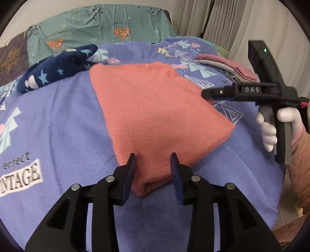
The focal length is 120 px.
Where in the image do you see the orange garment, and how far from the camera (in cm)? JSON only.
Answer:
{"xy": [155, 116], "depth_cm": 14.8}

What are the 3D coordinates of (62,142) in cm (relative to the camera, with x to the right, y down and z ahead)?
(-12.7, 2.2, 13.0)

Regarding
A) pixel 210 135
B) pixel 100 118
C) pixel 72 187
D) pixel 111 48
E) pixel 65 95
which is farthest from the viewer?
pixel 111 48

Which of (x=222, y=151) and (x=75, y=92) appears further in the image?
(x=75, y=92)

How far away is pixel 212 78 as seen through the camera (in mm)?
325

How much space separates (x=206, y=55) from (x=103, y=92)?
1.604 ft

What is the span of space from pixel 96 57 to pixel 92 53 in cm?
12.6

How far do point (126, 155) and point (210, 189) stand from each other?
86 mm

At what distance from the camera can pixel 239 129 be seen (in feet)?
0.685

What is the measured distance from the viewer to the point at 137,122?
137 millimetres

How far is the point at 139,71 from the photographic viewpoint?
239 millimetres

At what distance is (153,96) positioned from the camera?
17.6 centimetres

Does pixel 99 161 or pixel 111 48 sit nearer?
pixel 99 161

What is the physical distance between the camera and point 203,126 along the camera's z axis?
0.509ft

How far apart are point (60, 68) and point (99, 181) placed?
1.137 ft

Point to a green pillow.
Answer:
(101, 25)

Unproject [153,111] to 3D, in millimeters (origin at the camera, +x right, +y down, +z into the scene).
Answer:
(-1, -19, 153)

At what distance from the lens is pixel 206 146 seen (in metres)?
0.136

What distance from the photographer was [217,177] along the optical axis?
0.132m
